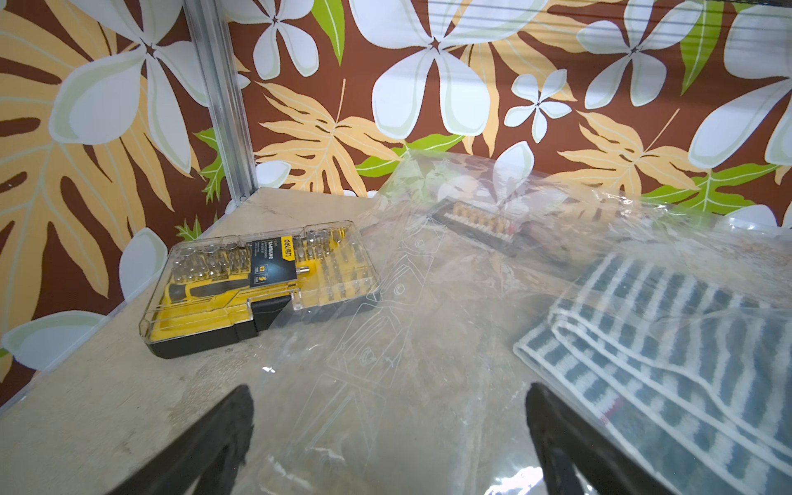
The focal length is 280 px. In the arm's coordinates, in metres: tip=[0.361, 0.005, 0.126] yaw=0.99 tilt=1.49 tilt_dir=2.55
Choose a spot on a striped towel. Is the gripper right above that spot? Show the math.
Striped towel: pixel (666, 351)
Spot straight below the gripper: below the image
Offset right in the image ≈ 0.219 m
Offset up in the image ≈ 0.085 m
Image right, in the arm's axes = (cos(yaw), sin(yaw)) = (cos(0.99), sin(0.99)) = (0.549, 0.836)
Image up, in the arm's axes = (-sin(yaw), cos(yaw)) = (-0.836, 0.549)
Move = offset right × image right + offset up × image up = 0.219 × (0.549, 0.836) + 0.085 × (-0.836, 0.549) = (0.049, 0.230) m
Target = tip + move = (0.361, 0.005) + (0.049, 0.230) = (0.410, 0.235) m
Distance to move = √(0.049² + 0.230²) = 0.235 m
Lined up (within 0.02 m)? 0.235 ≥ 0.02, so no
